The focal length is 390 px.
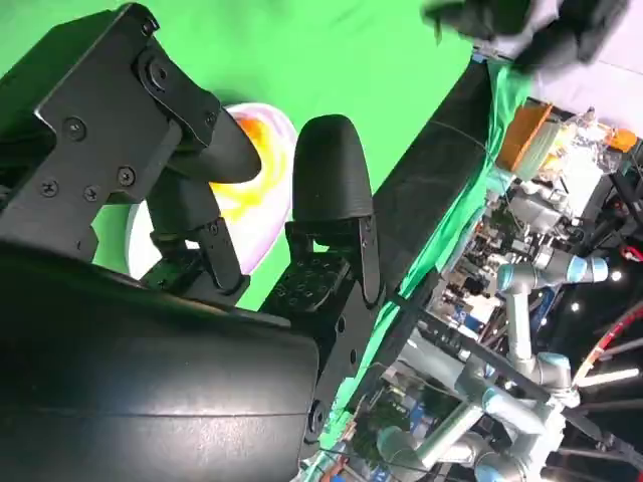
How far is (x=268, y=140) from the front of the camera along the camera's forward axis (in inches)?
12.19

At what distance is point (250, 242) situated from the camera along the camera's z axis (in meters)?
0.355

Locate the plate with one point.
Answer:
[146, 236]

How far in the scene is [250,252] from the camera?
0.357 meters

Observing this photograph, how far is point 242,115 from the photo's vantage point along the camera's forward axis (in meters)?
0.277

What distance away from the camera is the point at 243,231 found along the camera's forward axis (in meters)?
0.348

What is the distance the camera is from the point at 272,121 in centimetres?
29.9

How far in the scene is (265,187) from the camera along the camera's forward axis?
34.2 centimetres

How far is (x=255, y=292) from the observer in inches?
17.49
